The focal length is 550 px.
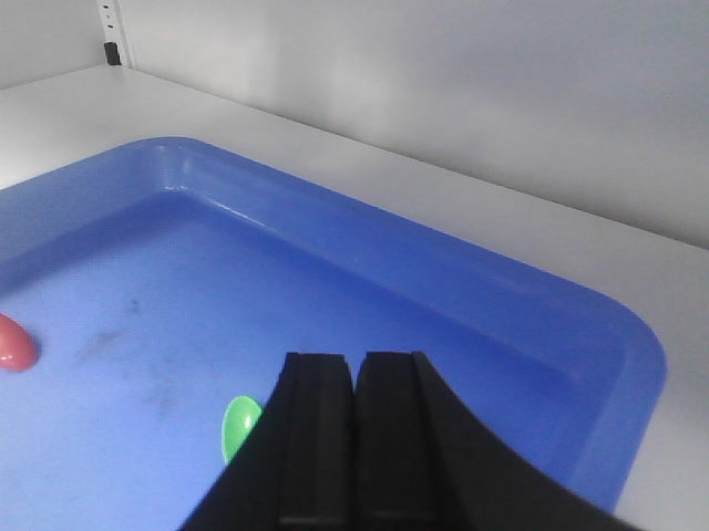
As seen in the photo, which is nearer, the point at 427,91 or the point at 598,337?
the point at 598,337

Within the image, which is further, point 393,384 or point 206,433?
point 206,433

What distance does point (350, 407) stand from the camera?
98 millimetres

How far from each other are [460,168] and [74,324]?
0.28 metres

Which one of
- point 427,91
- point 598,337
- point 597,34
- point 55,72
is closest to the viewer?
point 598,337

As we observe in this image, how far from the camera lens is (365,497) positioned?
0.253 ft

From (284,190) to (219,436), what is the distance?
15.4 cm

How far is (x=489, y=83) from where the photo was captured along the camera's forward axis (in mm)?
366

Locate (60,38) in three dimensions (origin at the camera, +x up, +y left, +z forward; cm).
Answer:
(21.9, 30.2, 57.0)

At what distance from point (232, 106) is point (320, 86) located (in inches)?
4.16

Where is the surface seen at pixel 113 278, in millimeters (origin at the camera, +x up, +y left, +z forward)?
(-15, 124, 287)

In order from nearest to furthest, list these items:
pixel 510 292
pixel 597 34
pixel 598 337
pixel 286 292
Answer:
pixel 598 337 → pixel 510 292 → pixel 286 292 → pixel 597 34

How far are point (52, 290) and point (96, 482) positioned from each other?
12.3cm

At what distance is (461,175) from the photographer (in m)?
0.40

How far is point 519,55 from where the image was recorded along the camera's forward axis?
346 mm

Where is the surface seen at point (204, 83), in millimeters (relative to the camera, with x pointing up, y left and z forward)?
(167, 149, 553)

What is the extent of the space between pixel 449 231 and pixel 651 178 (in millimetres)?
124

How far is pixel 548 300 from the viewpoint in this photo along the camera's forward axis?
0.23m

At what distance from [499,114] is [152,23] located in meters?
0.39

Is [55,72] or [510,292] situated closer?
[510,292]

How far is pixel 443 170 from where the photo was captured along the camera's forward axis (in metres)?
0.40

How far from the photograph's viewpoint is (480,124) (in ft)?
1.26

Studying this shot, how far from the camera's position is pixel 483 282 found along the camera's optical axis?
25.2 cm
